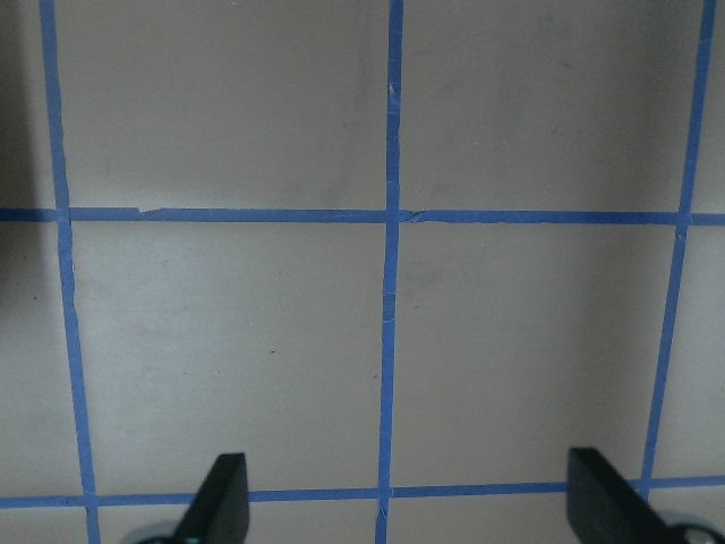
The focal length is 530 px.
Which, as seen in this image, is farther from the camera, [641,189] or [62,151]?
[641,189]

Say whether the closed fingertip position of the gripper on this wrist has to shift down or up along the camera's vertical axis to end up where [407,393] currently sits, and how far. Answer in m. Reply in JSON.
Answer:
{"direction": "down", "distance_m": 0.046}

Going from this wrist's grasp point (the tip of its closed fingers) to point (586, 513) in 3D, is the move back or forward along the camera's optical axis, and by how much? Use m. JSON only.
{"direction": "back", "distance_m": 0.027}

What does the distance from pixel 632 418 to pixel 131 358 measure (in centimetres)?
43.3

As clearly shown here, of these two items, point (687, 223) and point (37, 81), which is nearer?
point (37, 81)

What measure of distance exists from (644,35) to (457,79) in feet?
0.489

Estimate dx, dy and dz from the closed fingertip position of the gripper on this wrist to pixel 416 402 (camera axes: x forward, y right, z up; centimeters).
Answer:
(29.1, 3.2, -5.4)

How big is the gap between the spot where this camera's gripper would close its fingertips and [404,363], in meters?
0.284

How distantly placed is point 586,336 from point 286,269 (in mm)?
260

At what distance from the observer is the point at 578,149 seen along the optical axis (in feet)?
1.368

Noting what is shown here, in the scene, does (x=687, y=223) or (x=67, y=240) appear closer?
(x=67, y=240)

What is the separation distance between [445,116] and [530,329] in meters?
0.189

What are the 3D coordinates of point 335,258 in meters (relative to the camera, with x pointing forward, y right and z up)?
(0.421, -0.023, 0.010)

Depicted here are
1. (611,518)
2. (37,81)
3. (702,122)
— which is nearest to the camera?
(611,518)

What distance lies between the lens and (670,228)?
43.6 centimetres

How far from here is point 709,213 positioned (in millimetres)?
436

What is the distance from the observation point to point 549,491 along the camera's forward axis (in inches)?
18.81

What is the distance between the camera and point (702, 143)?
423 millimetres

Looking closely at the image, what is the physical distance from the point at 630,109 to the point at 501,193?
120 mm

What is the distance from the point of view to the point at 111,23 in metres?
0.375

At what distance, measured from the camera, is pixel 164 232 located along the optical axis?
0.407m

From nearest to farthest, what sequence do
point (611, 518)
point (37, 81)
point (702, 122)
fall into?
1. point (611, 518)
2. point (37, 81)
3. point (702, 122)

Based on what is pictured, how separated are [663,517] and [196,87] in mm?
555

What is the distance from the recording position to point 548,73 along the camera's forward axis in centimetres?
40.4

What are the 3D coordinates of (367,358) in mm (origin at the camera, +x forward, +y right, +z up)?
(440, 2, -72)

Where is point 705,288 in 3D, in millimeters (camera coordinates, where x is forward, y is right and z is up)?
(449, 291, -14)

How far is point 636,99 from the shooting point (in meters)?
0.412
